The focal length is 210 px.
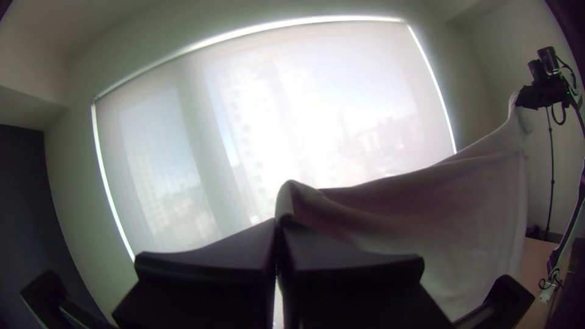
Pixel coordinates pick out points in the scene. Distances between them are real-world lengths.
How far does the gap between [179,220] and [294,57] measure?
35.06 inches

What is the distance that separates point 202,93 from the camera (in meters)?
0.83

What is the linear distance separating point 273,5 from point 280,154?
0.78 meters

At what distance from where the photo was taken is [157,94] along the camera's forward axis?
2.651 feet

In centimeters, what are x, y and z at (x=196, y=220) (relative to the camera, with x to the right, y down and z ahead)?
(-34.6, 22.2, 83.1)

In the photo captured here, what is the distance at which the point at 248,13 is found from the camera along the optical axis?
2.734ft

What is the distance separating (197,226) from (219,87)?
605 mm

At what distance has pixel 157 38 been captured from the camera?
78.4 cm

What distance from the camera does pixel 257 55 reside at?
0.85 m

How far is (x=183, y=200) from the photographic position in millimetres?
825

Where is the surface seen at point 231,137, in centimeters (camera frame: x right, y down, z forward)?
(-19.1, -13.0, 84.7)

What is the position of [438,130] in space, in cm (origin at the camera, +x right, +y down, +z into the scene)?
(94.2, -22.4, 95.5)

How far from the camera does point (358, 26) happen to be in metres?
0.90

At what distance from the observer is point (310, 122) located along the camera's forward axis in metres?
0.88

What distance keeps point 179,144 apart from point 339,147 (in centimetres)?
69.3

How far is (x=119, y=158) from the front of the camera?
79.0 centimetres

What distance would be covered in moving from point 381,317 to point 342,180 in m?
0.90

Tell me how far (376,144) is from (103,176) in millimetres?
1352
